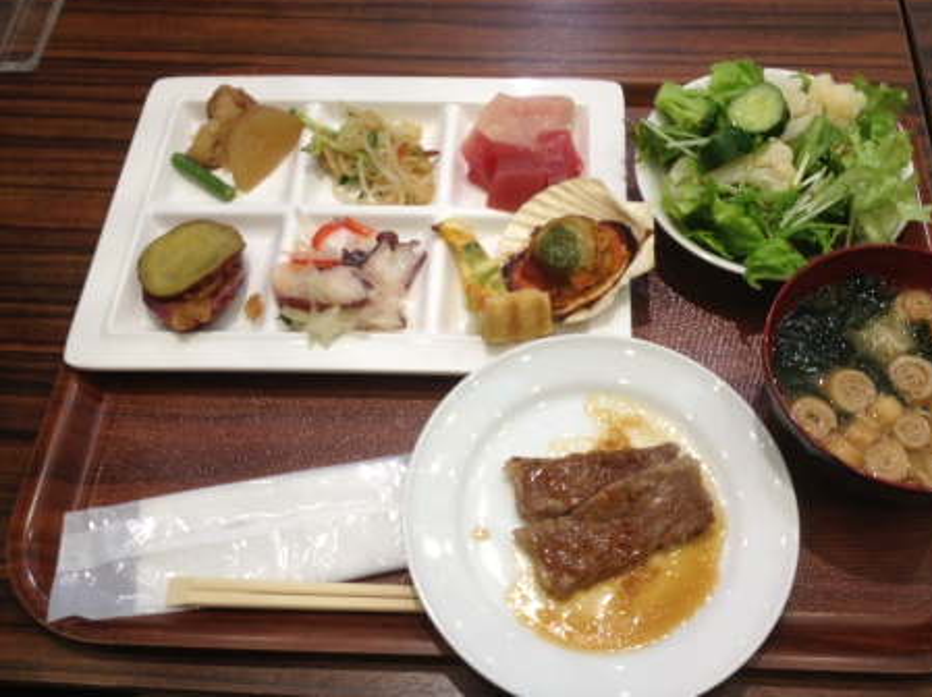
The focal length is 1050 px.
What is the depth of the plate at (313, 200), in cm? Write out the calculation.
Opposite edges: (117, 189), (627, 196)
True size ≈ 28.4 cm
Apparent size = sqrt((627 - 117)^2 + (196 - 189)^2) = 510 px
Depth = focal length * true size / apparent size = 1050 * 28.4 / 510 = 58.5 cm
